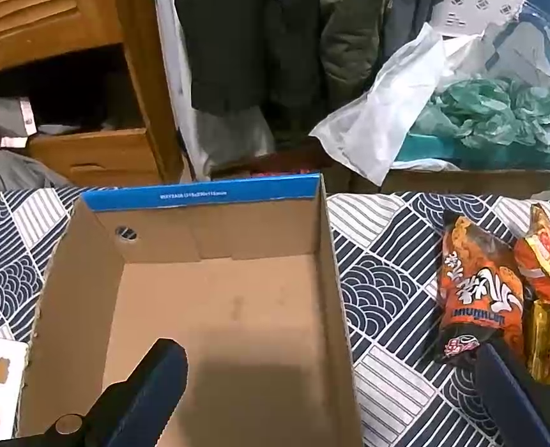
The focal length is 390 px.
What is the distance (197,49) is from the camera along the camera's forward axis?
1.759 ft

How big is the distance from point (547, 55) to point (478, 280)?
14.52 inches

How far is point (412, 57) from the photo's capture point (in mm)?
497

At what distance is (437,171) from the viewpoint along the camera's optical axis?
0.535 m

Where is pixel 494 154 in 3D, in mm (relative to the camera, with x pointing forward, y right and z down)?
(509, 323, -105)

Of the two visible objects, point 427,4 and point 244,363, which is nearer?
point 244,363

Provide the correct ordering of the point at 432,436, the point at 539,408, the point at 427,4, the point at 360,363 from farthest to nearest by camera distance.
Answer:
the point at 427,4
the point at 360,363
the point at 432,436
the point at 539,408

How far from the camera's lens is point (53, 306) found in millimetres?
273

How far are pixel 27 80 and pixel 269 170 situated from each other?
2.241 feet

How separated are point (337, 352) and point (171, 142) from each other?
2.323 feet

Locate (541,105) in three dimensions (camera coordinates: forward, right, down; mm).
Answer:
(447, 374, -174)

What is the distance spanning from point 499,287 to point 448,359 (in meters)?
0.086

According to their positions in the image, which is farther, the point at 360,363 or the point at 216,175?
the point at 216,175

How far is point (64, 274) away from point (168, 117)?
593 millimetres

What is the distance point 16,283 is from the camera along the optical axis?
40.1 cm

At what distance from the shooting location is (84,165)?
85.2cm

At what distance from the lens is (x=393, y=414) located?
0.933 feet

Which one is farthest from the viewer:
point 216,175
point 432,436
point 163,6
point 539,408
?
point 216,175

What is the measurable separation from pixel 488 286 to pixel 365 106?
1.041 feet

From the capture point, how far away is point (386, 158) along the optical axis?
1.701 feet

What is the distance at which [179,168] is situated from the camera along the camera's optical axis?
92.9 centimetres

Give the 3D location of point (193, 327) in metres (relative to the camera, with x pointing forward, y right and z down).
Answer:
(0.360, -0.079, 0.098)

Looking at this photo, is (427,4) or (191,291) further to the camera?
(427,4)
